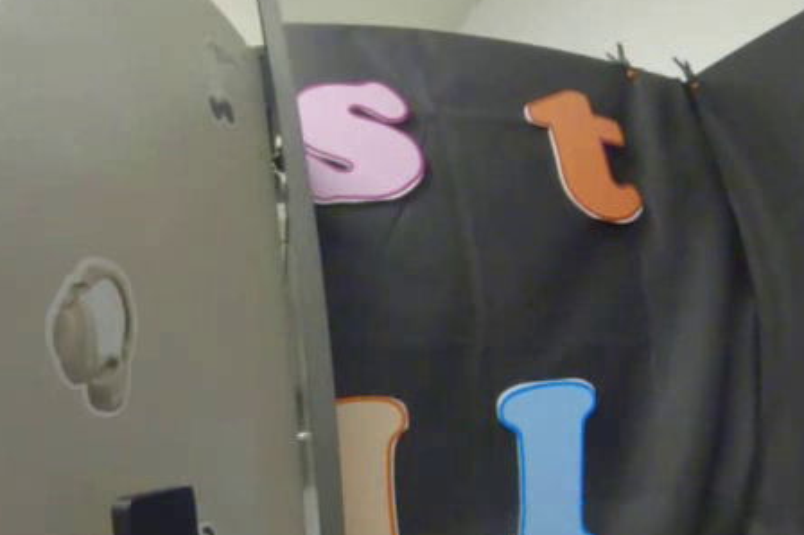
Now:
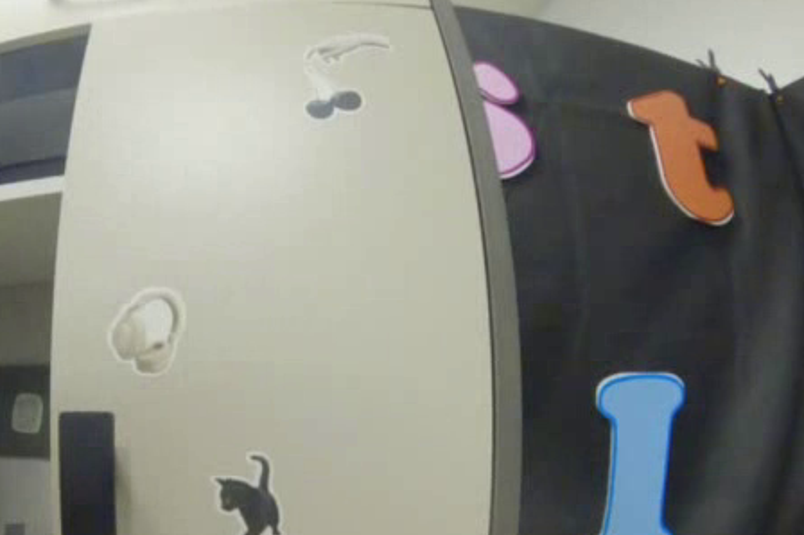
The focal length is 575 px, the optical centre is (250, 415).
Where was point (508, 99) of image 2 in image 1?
[397, 117]
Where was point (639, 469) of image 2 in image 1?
[552, 476]
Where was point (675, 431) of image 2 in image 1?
[588, 436]
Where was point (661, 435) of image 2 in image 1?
[573, 441]
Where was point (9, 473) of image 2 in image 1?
out of view
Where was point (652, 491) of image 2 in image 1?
[569, 496]
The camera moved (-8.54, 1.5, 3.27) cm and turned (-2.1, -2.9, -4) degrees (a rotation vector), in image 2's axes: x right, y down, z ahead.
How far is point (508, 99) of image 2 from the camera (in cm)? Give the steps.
In image 1: (397, 117)
Lens distortion: too large to triangulate
Depth by eye ≈ 63.8 cm
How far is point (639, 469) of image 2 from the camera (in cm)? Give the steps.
In image 1: (552, 476)
Lens distortion: too large to triangulate
Depth by eye ≈ 63.2 cm
